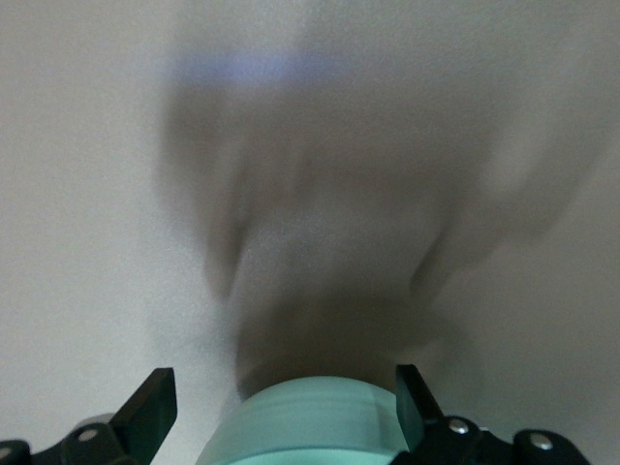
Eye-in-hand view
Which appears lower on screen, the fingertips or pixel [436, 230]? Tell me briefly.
The fingertips are lower in the photo.
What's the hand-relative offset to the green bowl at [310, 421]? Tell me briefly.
Shift 1.0 cm right, 1.2 cm down and 2.0 cm back.
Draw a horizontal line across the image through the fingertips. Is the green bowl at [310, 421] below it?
Yes.
